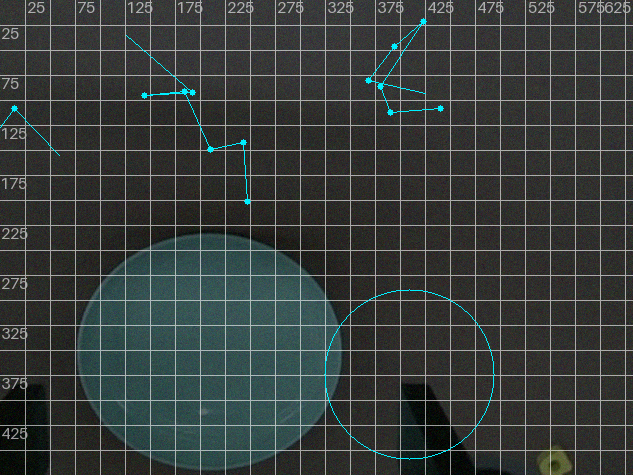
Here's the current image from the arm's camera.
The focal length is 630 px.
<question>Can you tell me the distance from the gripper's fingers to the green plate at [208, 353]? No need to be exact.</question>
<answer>13 in</answer>
